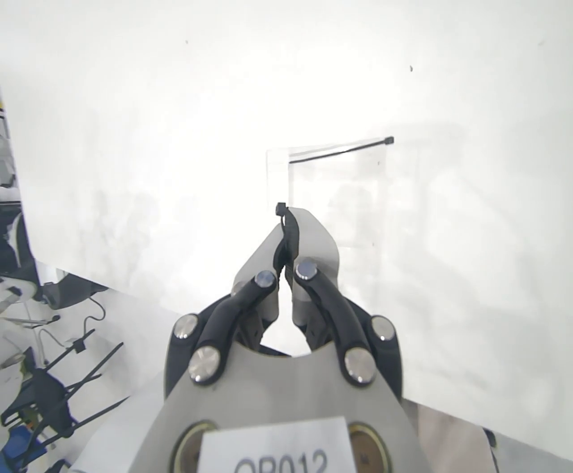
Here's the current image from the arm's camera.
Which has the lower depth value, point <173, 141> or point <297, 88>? point <297, 88>
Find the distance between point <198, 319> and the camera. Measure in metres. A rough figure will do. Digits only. 0.07
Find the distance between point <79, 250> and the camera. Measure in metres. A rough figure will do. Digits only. 0.41
